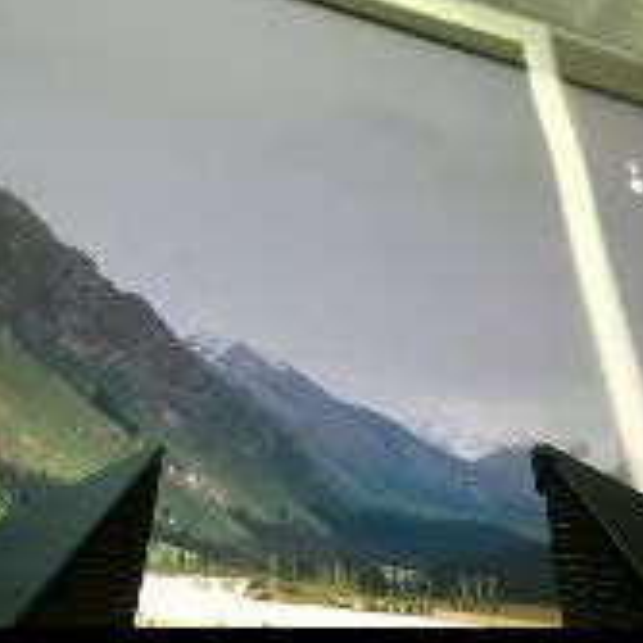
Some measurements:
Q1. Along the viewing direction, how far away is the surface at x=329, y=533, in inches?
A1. Approx. 20.0 in

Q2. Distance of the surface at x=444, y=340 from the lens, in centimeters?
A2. Approx. 61.2 cm

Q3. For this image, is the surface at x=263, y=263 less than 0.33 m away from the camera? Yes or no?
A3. No

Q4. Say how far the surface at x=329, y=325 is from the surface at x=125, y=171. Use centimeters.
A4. Approx. 16.7 cm

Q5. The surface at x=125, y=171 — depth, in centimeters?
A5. Approx. 60.3 cm

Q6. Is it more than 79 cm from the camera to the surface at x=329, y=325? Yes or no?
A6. No

